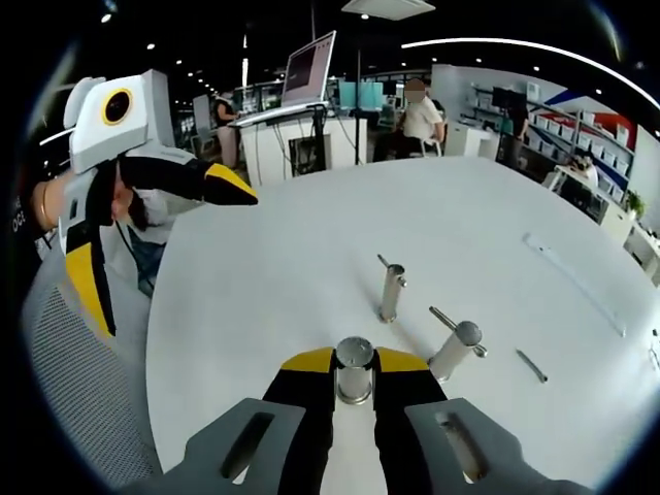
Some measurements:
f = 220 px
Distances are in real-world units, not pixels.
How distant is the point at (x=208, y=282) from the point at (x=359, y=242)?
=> Around 20.4 cm.
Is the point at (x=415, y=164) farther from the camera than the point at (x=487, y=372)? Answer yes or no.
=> Yes.
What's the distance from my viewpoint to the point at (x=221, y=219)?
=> Somewhere near 35.8 cm.
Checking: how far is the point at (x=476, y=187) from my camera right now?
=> Looks like 47.4 cm.
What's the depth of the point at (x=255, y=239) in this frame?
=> Maybe 30.3 cm.
